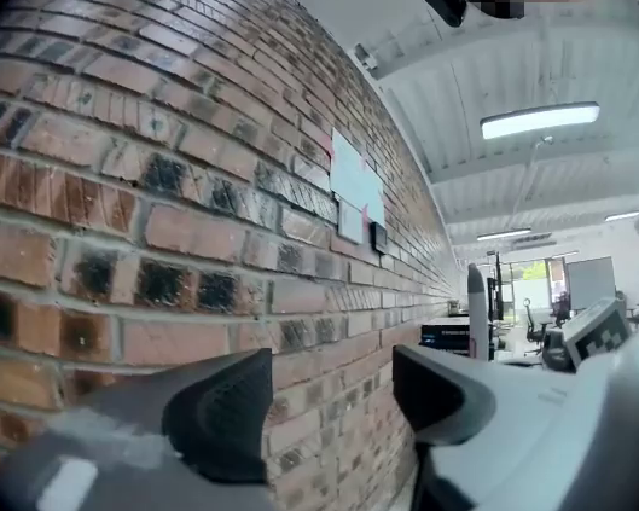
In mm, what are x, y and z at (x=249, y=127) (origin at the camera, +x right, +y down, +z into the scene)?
(-115, -207, 253)

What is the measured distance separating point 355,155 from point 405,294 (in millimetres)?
545

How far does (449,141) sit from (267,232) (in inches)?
90.13

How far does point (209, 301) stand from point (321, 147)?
384mm

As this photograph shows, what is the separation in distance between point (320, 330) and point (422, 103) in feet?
6.359

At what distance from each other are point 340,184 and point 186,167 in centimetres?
32.4

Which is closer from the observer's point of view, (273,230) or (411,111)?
(273,230)

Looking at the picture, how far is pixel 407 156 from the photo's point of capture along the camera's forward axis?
45.05 inches

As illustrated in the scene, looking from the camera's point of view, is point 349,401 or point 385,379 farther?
point 385,379

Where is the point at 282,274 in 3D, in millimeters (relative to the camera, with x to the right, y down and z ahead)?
(-57, 29, 272)

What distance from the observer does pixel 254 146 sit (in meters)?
0.258

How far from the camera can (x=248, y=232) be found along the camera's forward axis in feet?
0.787

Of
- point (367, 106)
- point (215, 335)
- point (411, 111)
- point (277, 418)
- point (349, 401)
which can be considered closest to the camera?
point (215, 335)

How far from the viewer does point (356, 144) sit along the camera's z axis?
0.535 meters

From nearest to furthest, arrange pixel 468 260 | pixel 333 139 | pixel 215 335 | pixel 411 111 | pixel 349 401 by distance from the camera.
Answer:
1. pixel 215 335
2. pixel 349 401
3. pixel 333 139
4. pixel 411 111
5. pixel 468 260

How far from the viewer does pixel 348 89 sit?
1.871 feet

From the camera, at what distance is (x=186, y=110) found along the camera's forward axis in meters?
0.179

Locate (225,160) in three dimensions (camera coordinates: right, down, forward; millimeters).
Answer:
(-131, -131, 222)

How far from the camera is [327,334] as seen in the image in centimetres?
32.7

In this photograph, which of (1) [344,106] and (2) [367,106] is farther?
(2) [367,106]

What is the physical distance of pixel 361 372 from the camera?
39.6cm

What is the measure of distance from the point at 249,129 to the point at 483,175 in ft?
9.932

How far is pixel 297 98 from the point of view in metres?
0.347
